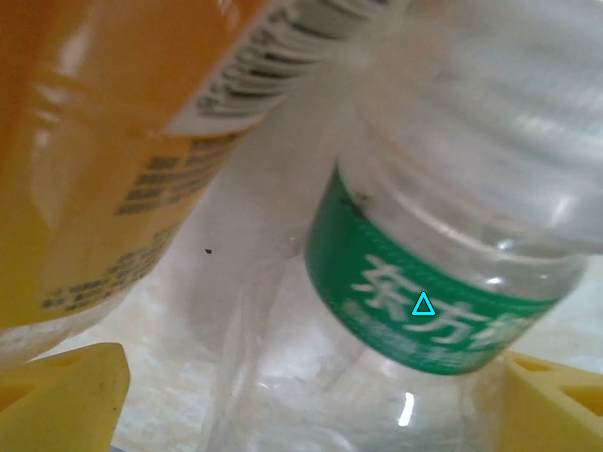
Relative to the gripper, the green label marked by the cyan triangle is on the right.
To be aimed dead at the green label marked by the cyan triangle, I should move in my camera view up.
